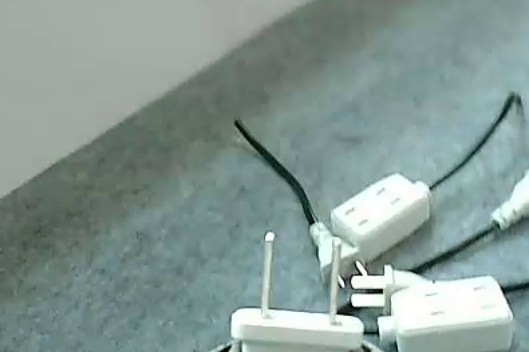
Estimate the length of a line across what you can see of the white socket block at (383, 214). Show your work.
Physical size ≈ 3.4 cm
Opposite edges: (367, 189), (399, 239)
Apparent size = √((399 - 367)² + (239 - 189)²) = 59 px
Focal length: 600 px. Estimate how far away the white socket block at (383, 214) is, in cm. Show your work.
Depth = focal length · physical size / apparent size = 600 · 3.4 / 59 = 34.6 cm
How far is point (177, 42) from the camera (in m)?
0.505
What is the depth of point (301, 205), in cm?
37.2
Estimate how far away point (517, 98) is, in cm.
40.8
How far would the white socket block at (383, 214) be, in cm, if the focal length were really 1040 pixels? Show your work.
Depth = focal length · physical size / apparent size = 1040 · 3.4 / 59 = 59.9 cm
